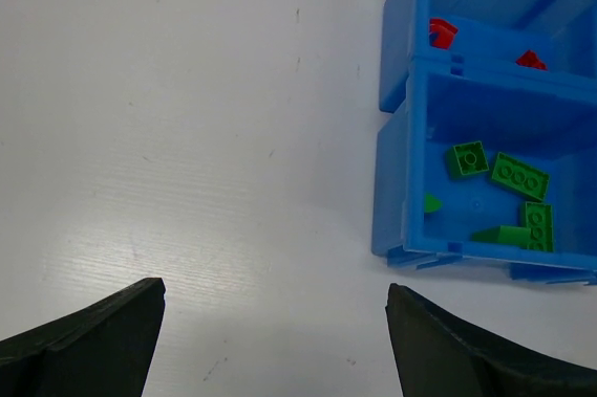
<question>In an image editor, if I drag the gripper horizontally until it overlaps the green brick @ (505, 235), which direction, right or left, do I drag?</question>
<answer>Right.</answer>
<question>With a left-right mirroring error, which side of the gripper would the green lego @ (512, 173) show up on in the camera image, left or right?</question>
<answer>Left.</answer>
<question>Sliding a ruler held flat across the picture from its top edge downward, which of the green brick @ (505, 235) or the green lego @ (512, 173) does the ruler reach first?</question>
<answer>The green lego.</answer>
